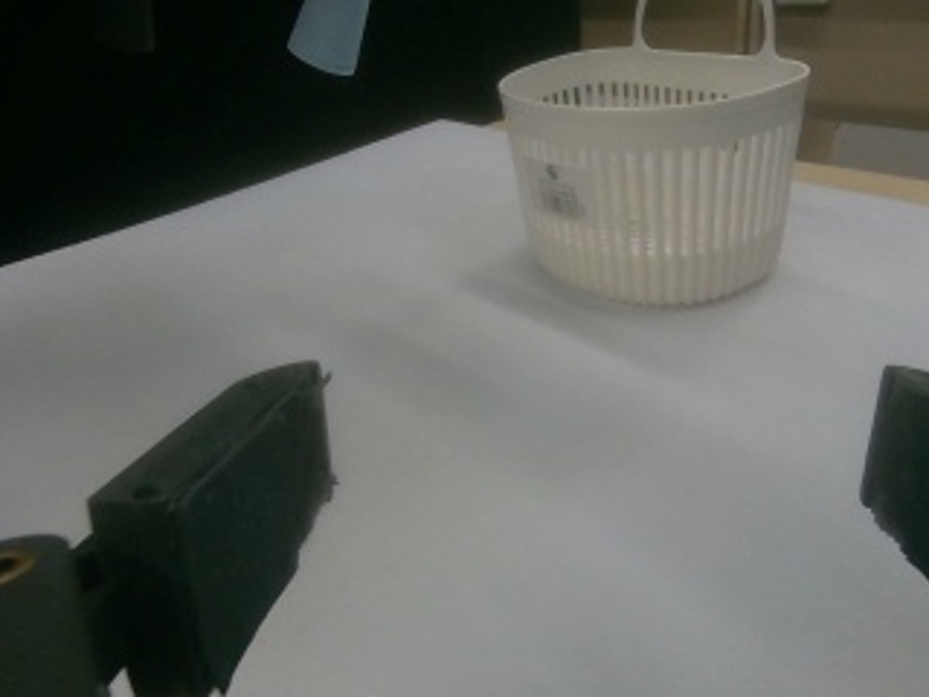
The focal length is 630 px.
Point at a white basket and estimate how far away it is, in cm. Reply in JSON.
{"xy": [654, 132], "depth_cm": 27.3}
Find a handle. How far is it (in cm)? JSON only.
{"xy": [764, 50], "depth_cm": 32.7}
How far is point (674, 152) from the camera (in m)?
0.28
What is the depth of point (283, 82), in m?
0.72
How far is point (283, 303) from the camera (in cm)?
36.8
